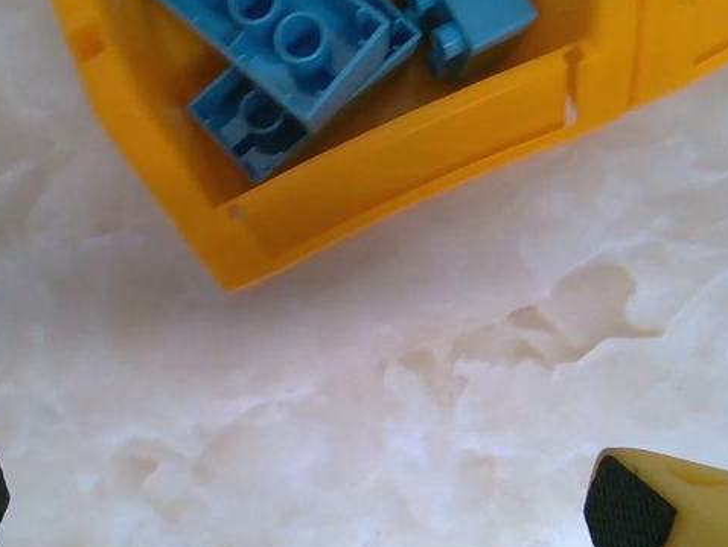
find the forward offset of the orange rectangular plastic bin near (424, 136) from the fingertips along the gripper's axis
83 mm

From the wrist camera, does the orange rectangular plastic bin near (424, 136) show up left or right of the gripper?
right

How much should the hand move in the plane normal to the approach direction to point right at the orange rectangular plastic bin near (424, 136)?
34 mm right and 32 mm up

